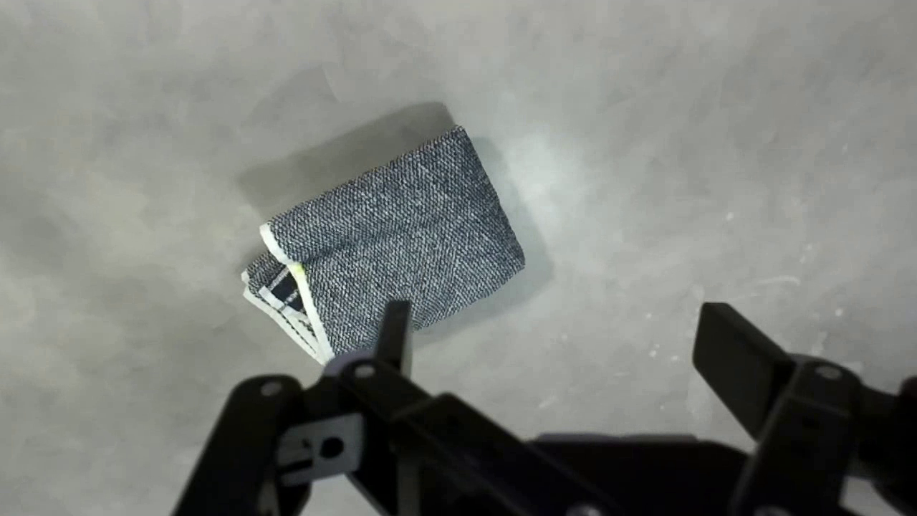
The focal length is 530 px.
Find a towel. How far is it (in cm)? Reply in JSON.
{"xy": [399, 237], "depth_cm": 41.4}
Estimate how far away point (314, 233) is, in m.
0.395
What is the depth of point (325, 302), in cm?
42.2
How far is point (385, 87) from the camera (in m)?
0.425
